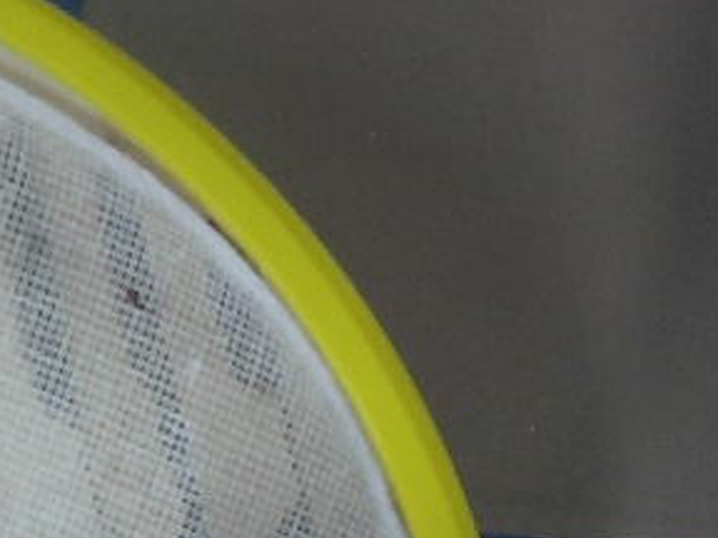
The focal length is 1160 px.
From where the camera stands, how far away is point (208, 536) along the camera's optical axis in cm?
15.8

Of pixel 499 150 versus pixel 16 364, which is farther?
pixel 499 150

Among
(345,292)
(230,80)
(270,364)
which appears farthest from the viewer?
(230,80)

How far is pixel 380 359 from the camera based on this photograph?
4.99 inches

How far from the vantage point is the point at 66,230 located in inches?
6.05

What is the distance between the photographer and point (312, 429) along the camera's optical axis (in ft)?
0.50

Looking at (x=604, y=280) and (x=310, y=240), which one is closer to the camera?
(x=310, y=240)

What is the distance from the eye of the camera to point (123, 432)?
0.520 feet

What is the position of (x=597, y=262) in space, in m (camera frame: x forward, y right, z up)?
(0.264, 0.054, 0.001)

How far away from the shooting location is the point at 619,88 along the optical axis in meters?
0.27

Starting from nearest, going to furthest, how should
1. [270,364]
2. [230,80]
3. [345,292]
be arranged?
[345,292] → [270,364] → [230,80]

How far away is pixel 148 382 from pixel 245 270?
2.2 cm

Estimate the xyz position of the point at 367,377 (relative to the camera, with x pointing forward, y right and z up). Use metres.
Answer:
(0.126, 0.001, -0.012)

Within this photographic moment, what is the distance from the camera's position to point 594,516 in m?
0.26

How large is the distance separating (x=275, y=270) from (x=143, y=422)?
1.69 inches

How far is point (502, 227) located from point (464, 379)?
3.5cm

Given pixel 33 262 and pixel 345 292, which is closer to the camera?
pixel 345 292

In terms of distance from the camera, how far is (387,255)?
0.842 feet

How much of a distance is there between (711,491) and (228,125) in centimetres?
13.9

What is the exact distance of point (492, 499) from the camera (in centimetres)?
25.9

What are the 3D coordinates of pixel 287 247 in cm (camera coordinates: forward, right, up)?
(12.6, -0.8, 0.2)

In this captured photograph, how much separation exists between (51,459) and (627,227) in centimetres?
15.2

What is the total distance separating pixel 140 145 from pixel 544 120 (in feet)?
0.50
